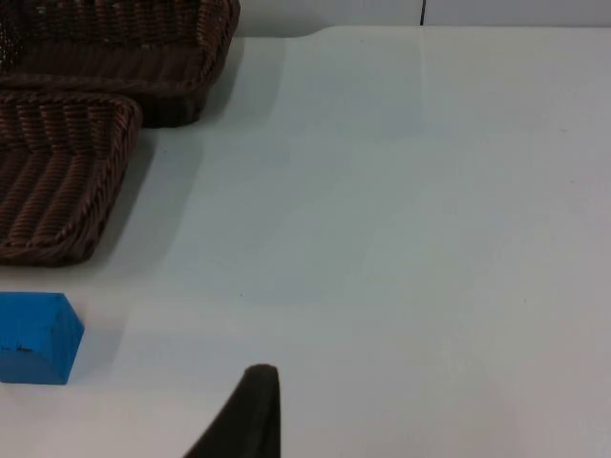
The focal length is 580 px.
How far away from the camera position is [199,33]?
68.1 cm

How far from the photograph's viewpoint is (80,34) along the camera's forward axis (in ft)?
2.301

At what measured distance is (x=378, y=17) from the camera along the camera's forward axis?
72.7 cm

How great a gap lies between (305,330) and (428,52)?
0.406 meters

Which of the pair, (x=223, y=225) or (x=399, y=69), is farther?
(x=399, y=69)

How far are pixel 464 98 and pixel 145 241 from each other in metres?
0.368

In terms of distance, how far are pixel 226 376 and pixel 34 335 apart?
135 mm

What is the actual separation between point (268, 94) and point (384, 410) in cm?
38.6

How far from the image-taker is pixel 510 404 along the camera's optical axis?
0.407m

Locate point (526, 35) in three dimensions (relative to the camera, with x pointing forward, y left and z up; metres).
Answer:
(0.707, -0.267, 0.253)

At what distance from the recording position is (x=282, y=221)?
1.726 ft

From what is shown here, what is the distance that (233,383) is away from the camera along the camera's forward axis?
426mm

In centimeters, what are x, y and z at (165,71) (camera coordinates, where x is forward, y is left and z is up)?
(65.9, 15.6, 19.7)

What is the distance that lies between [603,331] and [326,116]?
1.107ft

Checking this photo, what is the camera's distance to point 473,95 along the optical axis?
24.98 inches

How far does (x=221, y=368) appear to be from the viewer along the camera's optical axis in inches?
17.10

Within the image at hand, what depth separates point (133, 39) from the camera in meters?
0.697

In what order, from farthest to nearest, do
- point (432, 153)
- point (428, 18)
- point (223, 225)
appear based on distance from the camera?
point (428, 18) → point (432, 153) → point (223, 225)

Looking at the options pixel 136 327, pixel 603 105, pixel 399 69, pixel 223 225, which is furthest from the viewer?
pixel 399 69

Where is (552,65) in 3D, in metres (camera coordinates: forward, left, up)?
(0.665, -0.280, 0.204)

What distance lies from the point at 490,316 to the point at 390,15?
1.428ft

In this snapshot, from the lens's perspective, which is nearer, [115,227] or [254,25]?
[115,227]

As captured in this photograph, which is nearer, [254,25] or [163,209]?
[163,209]
